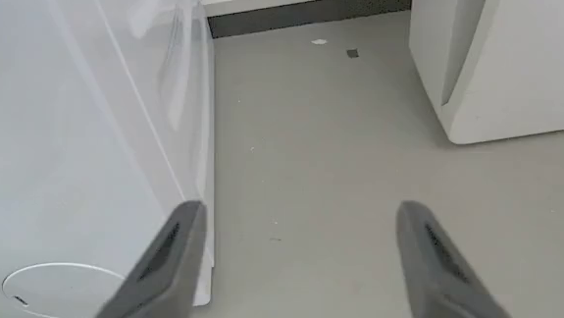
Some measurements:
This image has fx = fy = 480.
Estimate how far from the lens the surface at (418, 132) is.
Around 64.1 cm
is the surface at (164, 197) further away than 70 cm from cam
Write 1 for yes and 0 for no.
0
Distance of the surface at (21, 198) relative to the surface at (304, 211)?
Around 32.3 cm
For this image, determine the depth of the surface at (550, 282).
Around 47.8 cm
